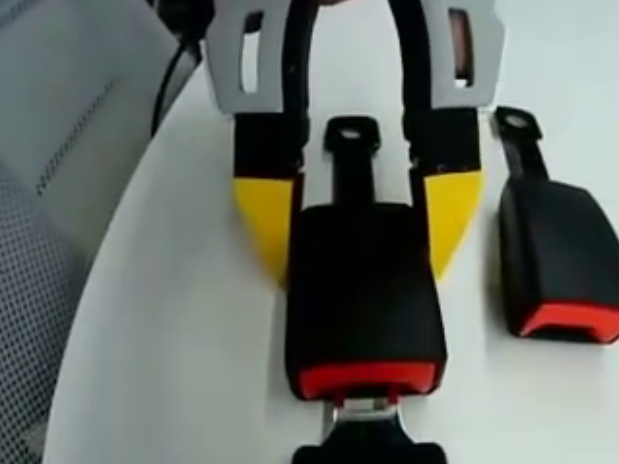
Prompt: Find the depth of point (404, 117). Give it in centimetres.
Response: Looks like 14.5 centimetres.

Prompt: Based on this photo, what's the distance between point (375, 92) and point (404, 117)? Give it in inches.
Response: 4.9 inches

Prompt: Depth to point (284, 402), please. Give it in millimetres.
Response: That's 142 millimetres.

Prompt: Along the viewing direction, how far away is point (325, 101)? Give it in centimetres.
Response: Roughly 25.5 centimetres.

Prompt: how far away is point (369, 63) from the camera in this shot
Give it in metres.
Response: Roughly 0.286 metres.

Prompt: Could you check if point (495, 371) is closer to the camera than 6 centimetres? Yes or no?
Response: No

